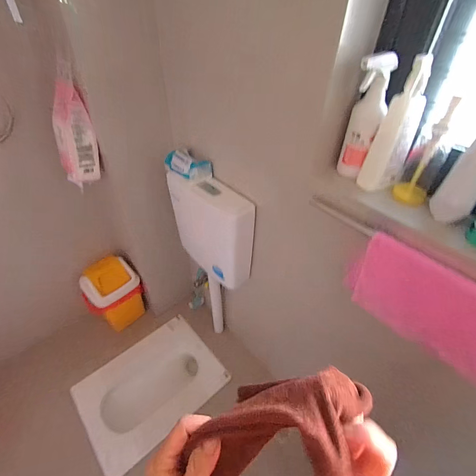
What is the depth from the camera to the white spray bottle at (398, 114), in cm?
53.0
